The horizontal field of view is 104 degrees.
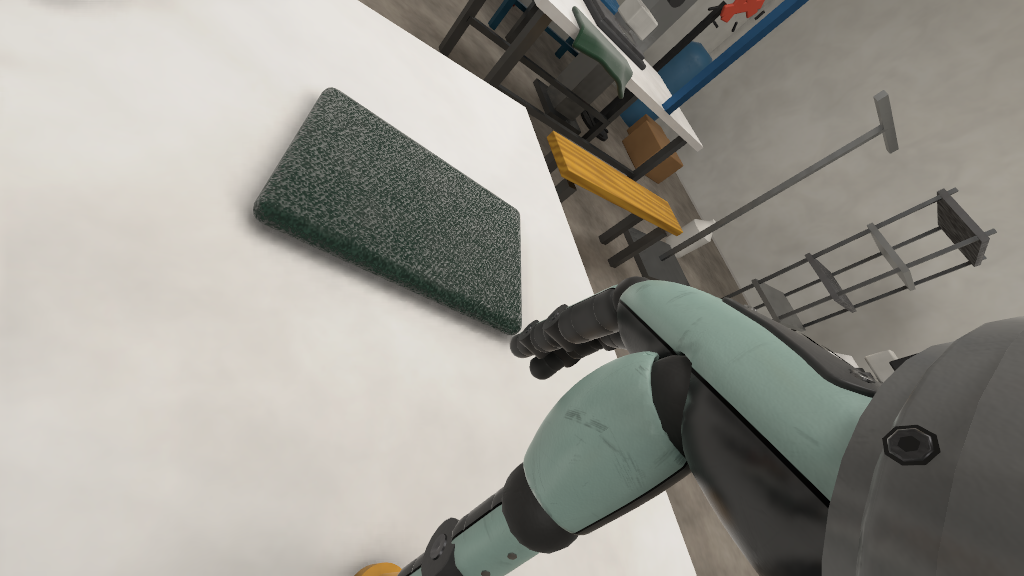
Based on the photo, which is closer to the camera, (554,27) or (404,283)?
(404,283)

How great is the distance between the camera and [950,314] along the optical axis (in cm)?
384.6

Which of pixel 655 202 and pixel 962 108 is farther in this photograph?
pixel 962 108

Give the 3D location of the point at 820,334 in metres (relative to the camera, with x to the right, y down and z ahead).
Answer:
(3.485, 0.525, 4.544)

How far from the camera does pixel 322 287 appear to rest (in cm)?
40.8

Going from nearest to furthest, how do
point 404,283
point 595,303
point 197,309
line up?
point 595,303, point 197,309, point 404,283

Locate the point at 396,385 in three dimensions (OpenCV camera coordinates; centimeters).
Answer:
(-11.8, 9.9, 41.0)

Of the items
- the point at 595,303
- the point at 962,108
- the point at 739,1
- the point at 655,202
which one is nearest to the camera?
the point at 595,303

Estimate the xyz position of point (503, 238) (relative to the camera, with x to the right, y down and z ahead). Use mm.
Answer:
(-13, -75, 613)

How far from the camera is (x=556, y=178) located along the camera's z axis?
2952 mm

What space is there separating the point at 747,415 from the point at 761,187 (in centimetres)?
620.1

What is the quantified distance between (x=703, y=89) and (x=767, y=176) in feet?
5.790

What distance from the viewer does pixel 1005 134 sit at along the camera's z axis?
3.758m

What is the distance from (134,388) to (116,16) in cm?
38.5

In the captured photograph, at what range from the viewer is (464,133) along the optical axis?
74.8cm

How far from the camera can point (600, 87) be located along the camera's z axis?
3.428m

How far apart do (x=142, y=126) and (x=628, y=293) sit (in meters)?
0.473

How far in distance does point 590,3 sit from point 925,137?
414.2 centimetres

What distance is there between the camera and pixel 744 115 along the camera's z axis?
5.489 meters

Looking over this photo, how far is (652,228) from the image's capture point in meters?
3.909

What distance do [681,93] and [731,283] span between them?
3152 millimetres

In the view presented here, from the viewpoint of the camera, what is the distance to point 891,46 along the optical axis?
4456mm
